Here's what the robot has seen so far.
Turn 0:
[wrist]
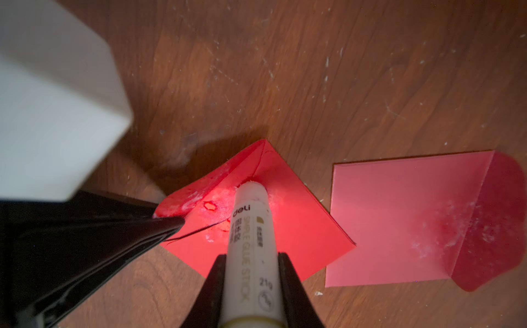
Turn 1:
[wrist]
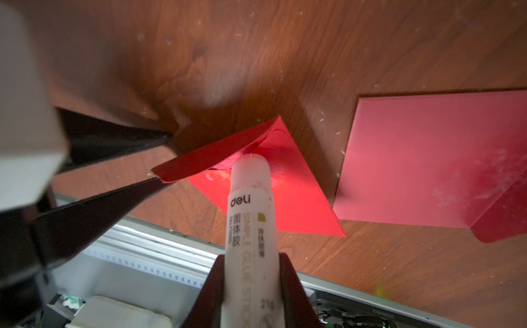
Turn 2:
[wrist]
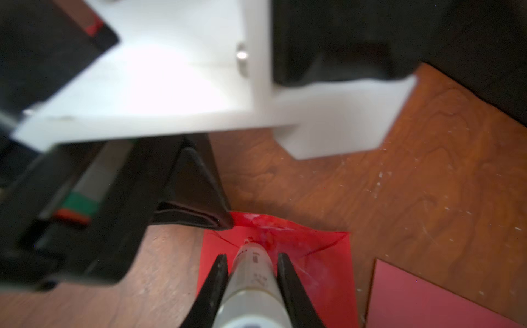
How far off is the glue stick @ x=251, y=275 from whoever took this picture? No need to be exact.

I'd estimate 3 inches.

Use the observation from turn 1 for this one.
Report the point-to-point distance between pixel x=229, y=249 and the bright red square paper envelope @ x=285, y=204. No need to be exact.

It comes to 4 inches.

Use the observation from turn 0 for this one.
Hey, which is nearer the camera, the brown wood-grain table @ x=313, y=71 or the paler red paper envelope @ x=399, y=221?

Pretty sure it's the brown wood-grain table.

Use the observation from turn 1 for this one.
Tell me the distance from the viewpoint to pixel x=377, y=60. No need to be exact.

About 4 inches from the camera.

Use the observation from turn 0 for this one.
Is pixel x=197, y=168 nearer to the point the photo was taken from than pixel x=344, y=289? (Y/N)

Y

